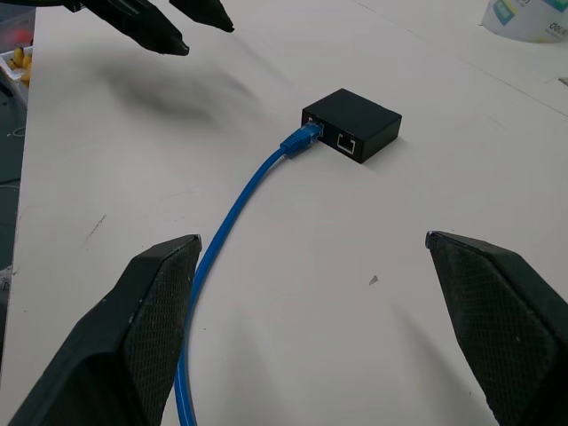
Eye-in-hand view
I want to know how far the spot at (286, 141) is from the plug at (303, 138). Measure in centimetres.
1.1
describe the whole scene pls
A white, slightly marked table top fills most of the view, with a small black box on it and a blue cable running from the box toward the bottom edge. Two dark textured gripper fingers come in from the lower left and right, and more black pointed parts reach in at the upper left. Part of a white item with coloured printing shows at the top right, and some yellow things sit off the table at the far left.
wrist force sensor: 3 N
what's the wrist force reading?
The wrist force sensor reads 3 N.
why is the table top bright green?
It's not green, it's white.
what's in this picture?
A blue network cable is plugged into a small black box on a white table, with dark gripper parts in view.
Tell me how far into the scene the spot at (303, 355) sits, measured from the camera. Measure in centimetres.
15.0
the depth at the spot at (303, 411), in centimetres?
13.5
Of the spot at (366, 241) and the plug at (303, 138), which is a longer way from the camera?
plug at (303, 138)
